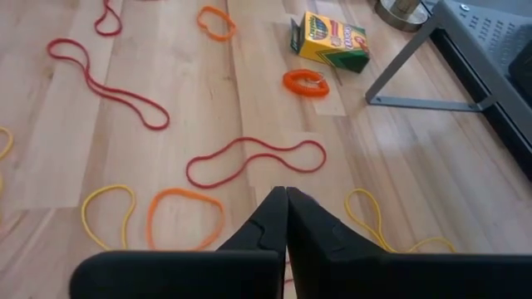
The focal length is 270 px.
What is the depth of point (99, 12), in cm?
32.5
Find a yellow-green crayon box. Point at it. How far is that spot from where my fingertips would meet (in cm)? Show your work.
Where the fingertips would meet: at (289, 196), depth ~ 10.9 cm
Yellow-green crayon box: at (329, 41), depth ~ 36.6 cm
Ahead = object depth - fingertip depth = 36.6 - 10.9 = 25.7 cm
Right of the fingertips ~ 7.9 cm
Down from the fingertips ~ -16.8 cm
Distance = sqrt(ahead**2 + right**2 + down**2) = sqrt(25.7**2 + 7.9**2 + (-16.8)**2) = 31.7 cm
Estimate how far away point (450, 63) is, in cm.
47.0
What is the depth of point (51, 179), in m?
0.212
